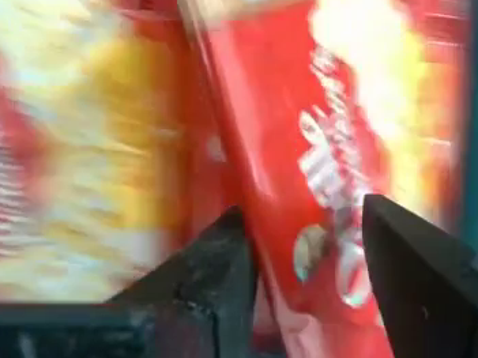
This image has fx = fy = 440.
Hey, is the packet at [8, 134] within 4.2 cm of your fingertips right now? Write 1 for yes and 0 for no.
0

